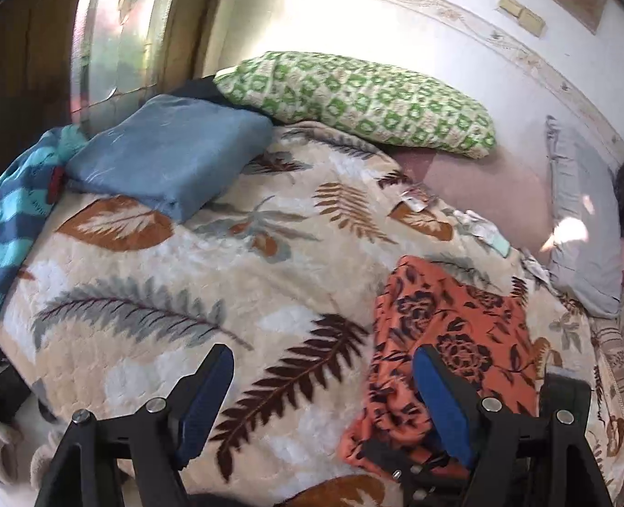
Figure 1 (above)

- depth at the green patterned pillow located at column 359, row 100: 0.546m
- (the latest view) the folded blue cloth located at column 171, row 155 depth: 0.352m
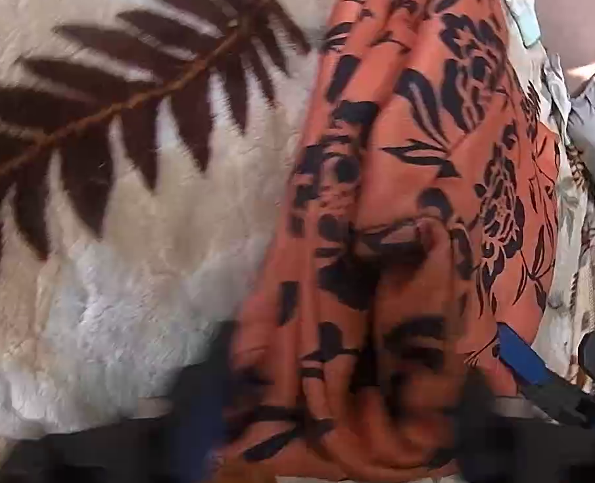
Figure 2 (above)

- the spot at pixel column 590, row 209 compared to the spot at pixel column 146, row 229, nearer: the spot at pixel column 146, row 229
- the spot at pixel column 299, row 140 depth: 0.163m
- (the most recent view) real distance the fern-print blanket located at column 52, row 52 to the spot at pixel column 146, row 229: 0.062m
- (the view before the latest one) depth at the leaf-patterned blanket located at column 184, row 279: 0.278m
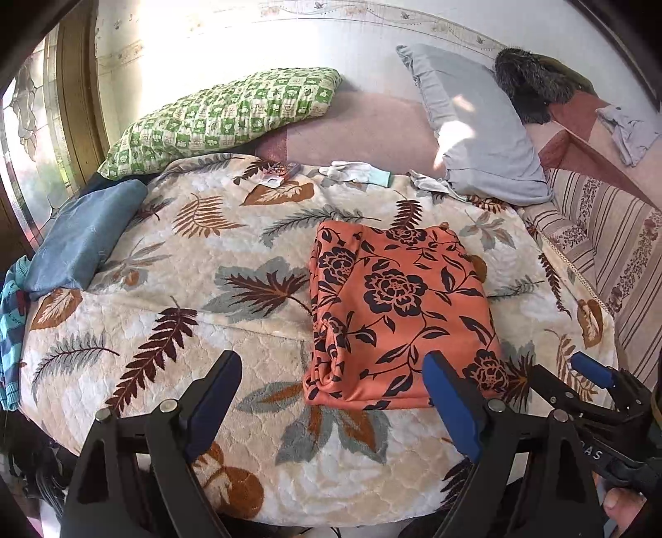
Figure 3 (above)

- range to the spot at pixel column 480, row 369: 0.233m
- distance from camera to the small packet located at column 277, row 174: 0.562m
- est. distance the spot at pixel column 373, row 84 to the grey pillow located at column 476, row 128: 0.444m
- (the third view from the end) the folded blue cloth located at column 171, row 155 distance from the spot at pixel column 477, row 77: 0.935m
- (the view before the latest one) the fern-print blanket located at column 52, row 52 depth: 0.092m
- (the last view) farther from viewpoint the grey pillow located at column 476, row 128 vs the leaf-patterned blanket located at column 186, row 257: the grey pillow
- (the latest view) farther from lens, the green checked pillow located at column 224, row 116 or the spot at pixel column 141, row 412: the green checked pillow located at column 224, row 116
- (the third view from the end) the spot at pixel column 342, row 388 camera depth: 0.248m
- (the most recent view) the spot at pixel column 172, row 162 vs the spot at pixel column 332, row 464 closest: the spot at pixel column 332, row 464
